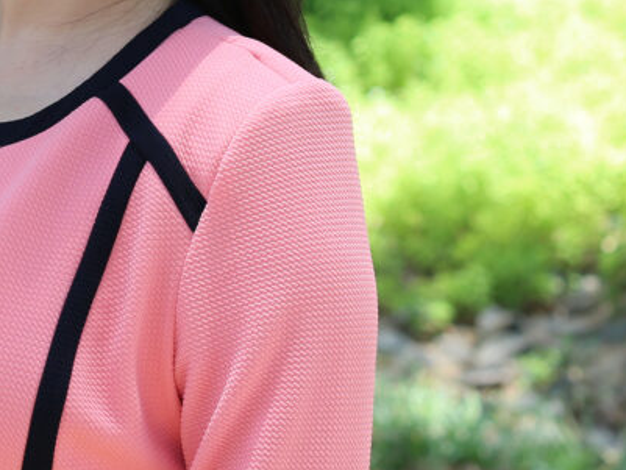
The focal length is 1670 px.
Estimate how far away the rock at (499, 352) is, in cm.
531.2
